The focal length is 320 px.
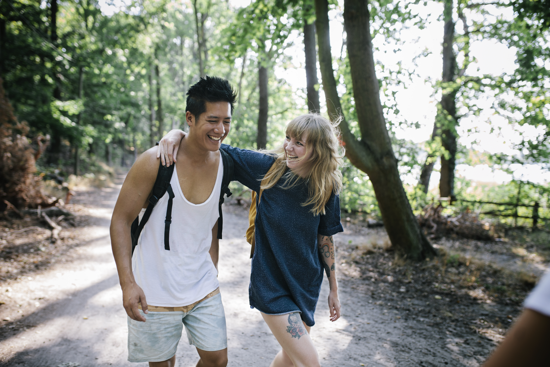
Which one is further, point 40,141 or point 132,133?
point 132,133

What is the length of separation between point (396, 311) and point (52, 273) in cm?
572

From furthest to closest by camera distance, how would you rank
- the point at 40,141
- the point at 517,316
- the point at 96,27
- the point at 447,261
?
the point at 96,27 > the point at 40,141 > the point at 447,261 > the point at 517,316

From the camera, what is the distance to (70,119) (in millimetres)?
15844

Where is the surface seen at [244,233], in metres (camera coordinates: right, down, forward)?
(-0.90, 1.45, 9.40)

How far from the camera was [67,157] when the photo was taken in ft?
66.3

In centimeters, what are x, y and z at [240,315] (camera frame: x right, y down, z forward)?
(-50, 190, 466)

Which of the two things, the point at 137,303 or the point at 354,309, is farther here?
the point at 354,309

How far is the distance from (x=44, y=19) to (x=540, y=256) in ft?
73.7

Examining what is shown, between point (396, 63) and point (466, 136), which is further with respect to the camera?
point (466, 136)

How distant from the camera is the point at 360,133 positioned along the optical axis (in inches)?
288

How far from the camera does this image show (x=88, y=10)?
1662 centimetres

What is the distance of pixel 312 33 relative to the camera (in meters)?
8.99

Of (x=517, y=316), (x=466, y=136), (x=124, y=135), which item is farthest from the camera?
(x=124, y=135)

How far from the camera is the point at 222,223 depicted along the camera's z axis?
2.58 meters

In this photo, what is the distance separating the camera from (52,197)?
941cm

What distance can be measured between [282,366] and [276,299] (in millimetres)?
597

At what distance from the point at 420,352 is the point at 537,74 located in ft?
28.8

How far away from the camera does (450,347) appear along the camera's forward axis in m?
4.01

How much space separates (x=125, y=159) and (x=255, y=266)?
50869 millimetres

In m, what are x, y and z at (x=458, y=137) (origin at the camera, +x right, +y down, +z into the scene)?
(7.48, -1.87, 13.13)

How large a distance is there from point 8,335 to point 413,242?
268 inches

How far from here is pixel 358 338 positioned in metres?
4.19
